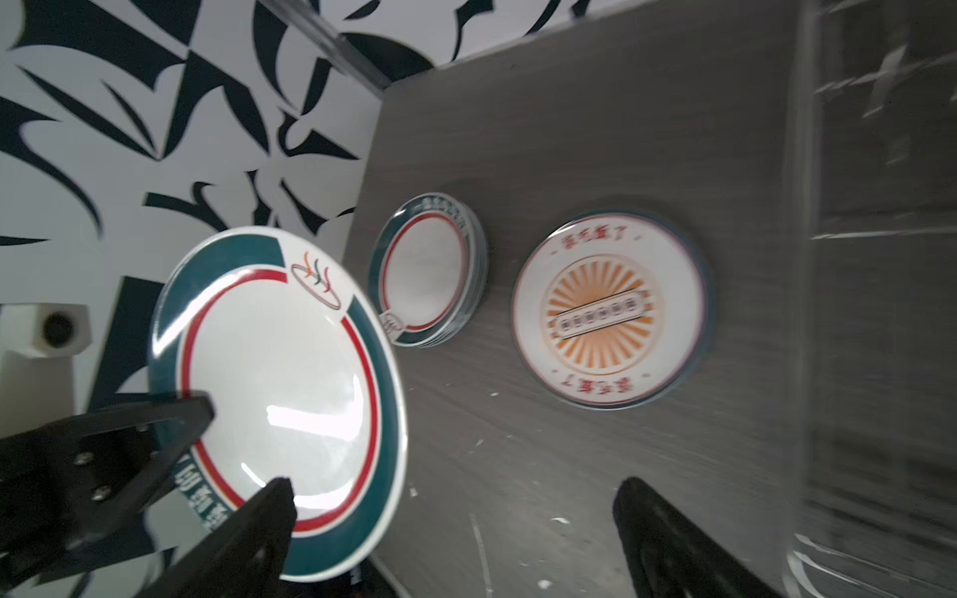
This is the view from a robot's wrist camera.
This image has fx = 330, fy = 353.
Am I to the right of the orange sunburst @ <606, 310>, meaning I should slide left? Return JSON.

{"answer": false}

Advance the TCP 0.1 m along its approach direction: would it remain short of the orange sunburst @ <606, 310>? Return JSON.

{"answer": true}

